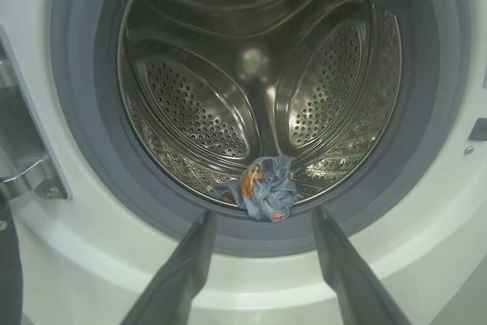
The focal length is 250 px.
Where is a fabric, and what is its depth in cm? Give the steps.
Pixel: (261, 193)
Edges: (213, 192), (296, 187)
Size in the image = √((296 - 213)² + (192 - 187)²) = 83 px
Actual size ≈ 11.9 cm
Distance = focal length × actual size / size in the image = 250 × 11.9 / 83 = 35.8 cm
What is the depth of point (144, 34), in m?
0.461
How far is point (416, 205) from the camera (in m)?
0.288
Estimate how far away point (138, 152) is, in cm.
27.5
